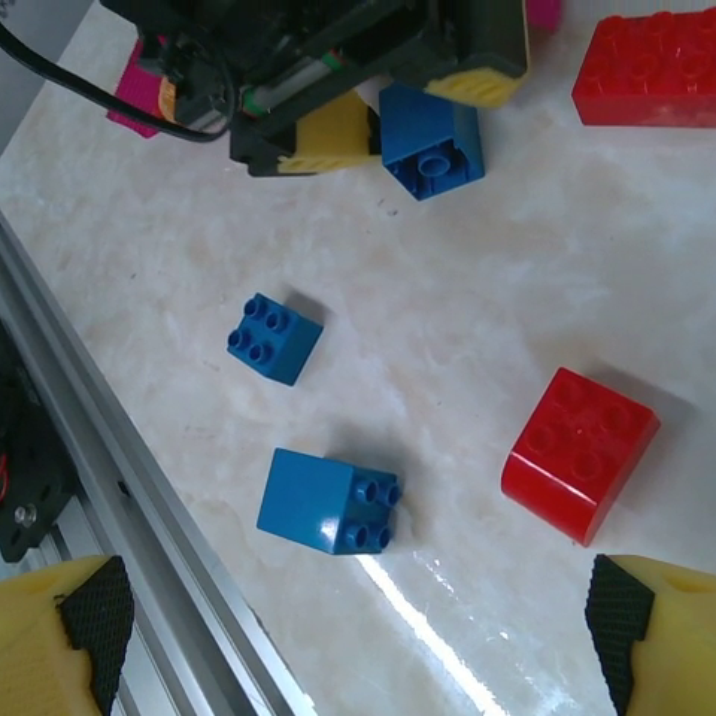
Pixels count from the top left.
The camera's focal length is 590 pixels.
Q1. Starting at the middle of the photo, does the path to the red lego at x=581, y=452 head towards or away from the right border?
A1. Towards

Q2. Someone directly behind the camera, looking where it looks, wants to face the red lego at x=581, y=452. Should they turn right or left?
A2. Right

